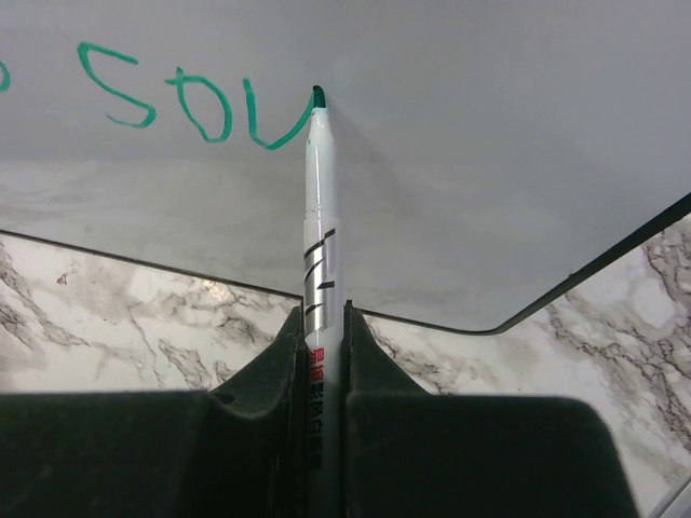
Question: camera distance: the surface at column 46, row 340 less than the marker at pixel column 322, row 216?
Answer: no

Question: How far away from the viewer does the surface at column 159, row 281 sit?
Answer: roughly 286 millimeters

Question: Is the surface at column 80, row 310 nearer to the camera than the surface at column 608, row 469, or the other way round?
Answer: the surface at column 608, row 469

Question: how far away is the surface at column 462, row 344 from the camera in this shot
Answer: roughly 279 millimeters

